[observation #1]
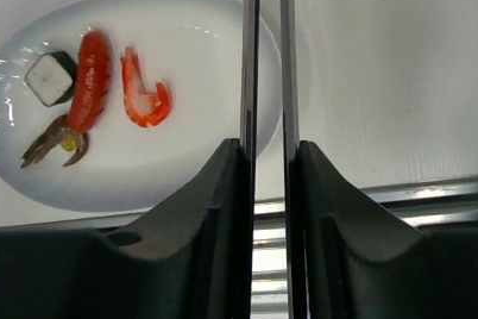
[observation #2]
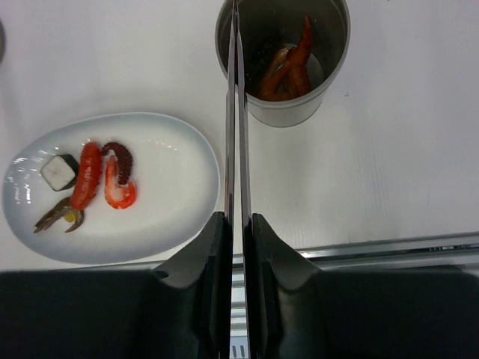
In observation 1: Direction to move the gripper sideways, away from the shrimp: right.
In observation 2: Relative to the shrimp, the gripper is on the right.
